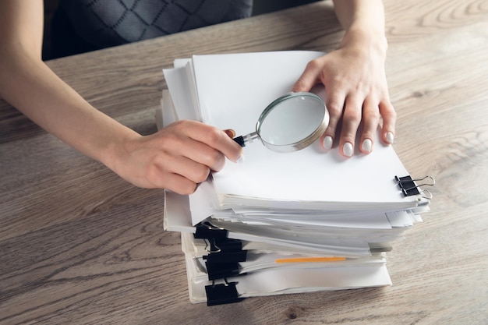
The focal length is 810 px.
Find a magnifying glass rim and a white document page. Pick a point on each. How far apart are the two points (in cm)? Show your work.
Magnifying glass rim: at (302, 141), depth: about 93.1 cm
White document page: at (294, 170), depth: about 96.6 cm
Offset in the image plane: about 3.4 cm
Depth offset = 96.6 - 93.1 = 3.5 cm
Distance = sqrt(offset in the image plane^2 + depth offset^2) = sqrt(3.4^2 + 3.5^2) = 4.9 cm
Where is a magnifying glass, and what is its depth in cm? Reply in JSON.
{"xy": [290, 122], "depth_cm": 95.2}
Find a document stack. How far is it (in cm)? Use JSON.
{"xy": [281, 192], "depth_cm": 93.2}
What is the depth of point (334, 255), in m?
0.961
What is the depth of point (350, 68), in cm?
112.3
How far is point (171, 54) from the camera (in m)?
1.253
